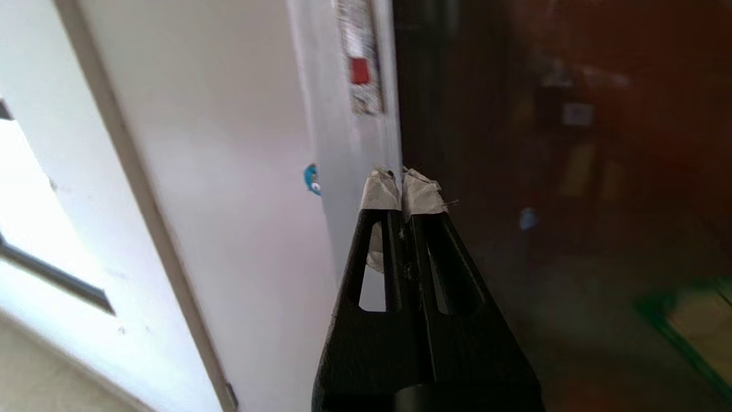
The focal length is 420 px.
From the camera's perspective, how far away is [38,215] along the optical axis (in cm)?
133.2

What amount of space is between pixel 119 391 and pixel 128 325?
629mm

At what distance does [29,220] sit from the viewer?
4.591ft

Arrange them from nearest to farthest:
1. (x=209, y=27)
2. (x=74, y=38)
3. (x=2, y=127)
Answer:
(x=209, y=27), (x=74, y=38), (x=2, y=127)

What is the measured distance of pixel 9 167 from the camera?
4.159ft

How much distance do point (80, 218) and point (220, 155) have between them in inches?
22.71

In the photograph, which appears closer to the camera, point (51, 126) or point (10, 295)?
point (51, 126)

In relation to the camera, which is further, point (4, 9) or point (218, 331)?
point (218, 331)

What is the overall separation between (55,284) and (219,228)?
1102mm

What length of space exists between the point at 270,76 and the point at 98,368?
161.3cm

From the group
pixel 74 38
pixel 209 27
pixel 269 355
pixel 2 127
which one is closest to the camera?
pixel 209 27

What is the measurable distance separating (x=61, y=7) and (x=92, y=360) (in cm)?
141.9

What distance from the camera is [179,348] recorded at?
1.102 metres

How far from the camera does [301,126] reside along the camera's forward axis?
565mm

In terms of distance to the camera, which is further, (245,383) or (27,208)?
(27,208)

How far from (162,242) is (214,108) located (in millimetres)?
413

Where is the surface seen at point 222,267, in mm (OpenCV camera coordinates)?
(-287, 123, 832)

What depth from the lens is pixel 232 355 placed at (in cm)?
101.0

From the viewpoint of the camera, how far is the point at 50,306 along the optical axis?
156.0 centimetres

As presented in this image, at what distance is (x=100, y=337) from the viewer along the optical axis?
140.3 cm

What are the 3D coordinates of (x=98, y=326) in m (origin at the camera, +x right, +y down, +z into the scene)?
(-0.893, 0.402, 1.374)

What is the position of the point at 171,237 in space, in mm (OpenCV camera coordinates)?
(-408, 67, 870)

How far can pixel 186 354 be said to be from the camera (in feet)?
3.627
